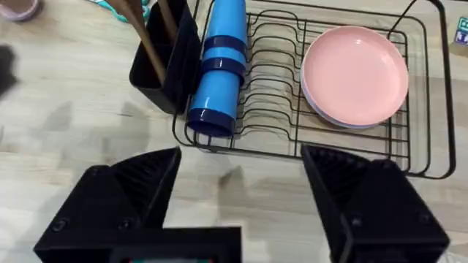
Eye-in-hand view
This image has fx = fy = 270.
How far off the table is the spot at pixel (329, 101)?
4.2cm
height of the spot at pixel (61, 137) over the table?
0.0cm
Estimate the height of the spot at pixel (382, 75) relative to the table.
4.0cm
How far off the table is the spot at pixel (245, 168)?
0.0cm
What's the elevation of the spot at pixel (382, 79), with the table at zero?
4.0cm
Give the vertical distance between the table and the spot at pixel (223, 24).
9.4cm
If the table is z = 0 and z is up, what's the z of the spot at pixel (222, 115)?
9.1cm
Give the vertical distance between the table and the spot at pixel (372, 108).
4.0cm
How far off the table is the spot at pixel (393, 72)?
4.7cm
